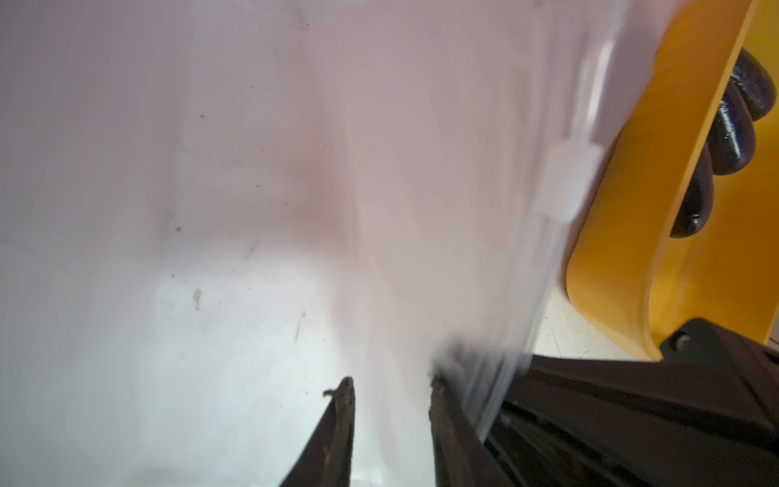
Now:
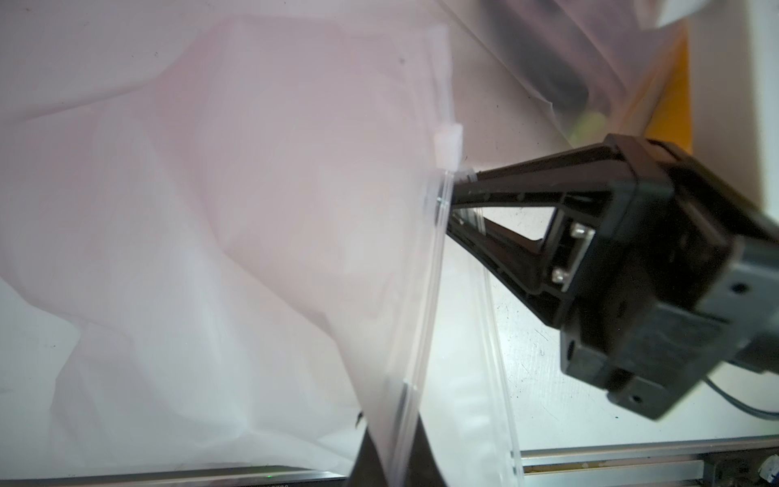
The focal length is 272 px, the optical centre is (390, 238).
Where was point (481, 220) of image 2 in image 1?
moved
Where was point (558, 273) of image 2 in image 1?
moved
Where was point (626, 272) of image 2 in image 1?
moved
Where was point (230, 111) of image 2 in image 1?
out of view
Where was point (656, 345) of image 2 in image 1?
moved
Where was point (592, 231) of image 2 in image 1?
moved
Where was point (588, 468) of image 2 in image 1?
out of view
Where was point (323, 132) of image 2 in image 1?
[142, 166]
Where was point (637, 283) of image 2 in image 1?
moved
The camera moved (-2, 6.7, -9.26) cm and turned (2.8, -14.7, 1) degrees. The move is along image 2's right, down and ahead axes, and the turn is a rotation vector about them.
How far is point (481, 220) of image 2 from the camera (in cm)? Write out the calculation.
In image 1: it moved, so can't triangulate
Depth by eye ≈ 13.5 cm
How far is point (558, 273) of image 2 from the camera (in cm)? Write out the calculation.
In image 1: it moved, so can't triangulate
Depth by eye ≈ 11.0 cm
